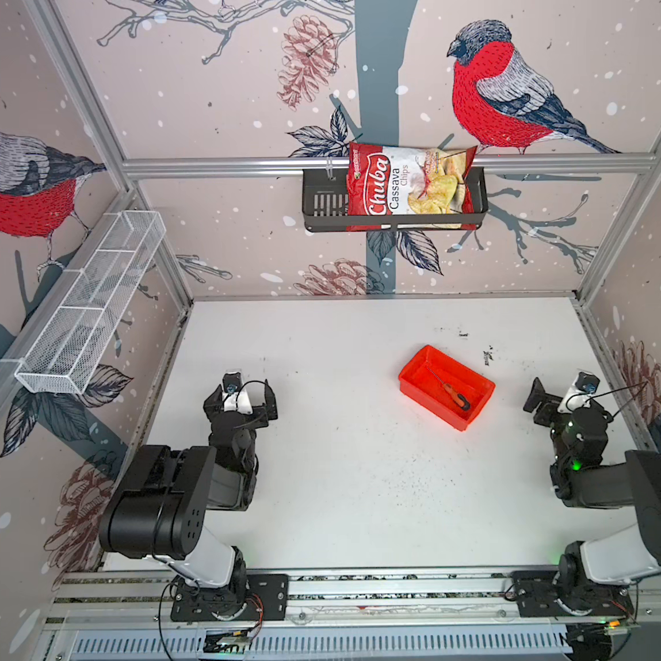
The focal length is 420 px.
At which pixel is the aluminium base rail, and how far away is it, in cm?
(342, 599), 75.9 cm
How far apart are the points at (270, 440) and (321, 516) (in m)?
0.204
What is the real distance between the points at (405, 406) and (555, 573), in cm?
43.6
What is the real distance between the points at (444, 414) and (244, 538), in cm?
47.9
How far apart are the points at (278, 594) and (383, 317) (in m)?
0.720
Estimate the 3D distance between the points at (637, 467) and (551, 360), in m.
0.600
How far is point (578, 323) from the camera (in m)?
1.178
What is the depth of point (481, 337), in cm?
114.2
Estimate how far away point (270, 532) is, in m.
0.831
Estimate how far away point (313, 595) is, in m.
0.763
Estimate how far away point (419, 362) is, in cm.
104.3
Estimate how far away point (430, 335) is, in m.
1.135
